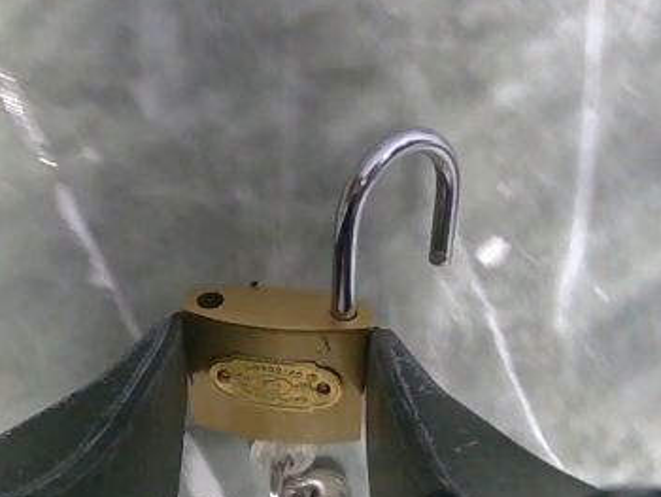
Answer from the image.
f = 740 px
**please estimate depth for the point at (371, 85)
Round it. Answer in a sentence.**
The point at (371, 85) sits about 16 centimeters away.

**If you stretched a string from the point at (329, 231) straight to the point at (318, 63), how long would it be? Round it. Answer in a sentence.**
They're about 4 centimeters apart.

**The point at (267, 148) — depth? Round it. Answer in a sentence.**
The depth is 16 centimeters.

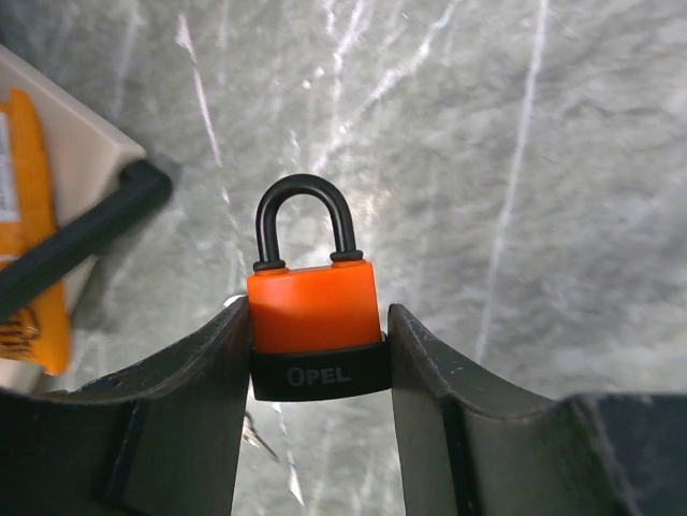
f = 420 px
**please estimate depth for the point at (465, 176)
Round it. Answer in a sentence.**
The point at (465, 176) sits about 23 centimeters away.

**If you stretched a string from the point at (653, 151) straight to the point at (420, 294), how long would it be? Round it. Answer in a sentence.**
They're about 14 centimeters apart.

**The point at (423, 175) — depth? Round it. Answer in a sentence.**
The depth is 24 centimeters.

